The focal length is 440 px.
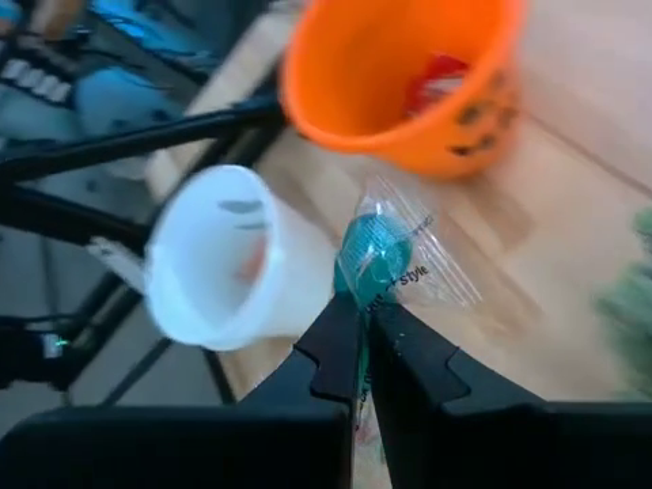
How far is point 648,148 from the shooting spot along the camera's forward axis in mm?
292

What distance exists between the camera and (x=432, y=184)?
1.248 ft

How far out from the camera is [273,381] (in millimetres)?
65

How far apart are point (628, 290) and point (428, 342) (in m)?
0.15

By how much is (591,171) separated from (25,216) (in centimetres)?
49.2

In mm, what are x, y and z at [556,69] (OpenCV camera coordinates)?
(180, -137, 342)

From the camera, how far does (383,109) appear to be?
0.39 m

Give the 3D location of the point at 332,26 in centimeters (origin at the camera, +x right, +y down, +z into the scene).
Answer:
(0.5, -16.8, 33.9)

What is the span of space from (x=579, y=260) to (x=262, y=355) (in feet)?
0.96

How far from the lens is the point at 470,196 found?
1.172 feet

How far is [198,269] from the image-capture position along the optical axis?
1.384 feet

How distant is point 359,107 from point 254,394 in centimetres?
33.8

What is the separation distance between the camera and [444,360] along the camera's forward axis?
71 millimetres

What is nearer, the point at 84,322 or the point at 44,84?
the point at 84,322

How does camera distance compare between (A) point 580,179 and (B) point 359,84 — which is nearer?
(A) point 580,179

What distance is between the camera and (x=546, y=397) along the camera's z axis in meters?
0.29

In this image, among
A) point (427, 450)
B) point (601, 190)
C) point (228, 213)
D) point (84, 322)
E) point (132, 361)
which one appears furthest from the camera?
point (132, 361)

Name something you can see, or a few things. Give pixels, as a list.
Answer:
- clear wrapper (378, 256)
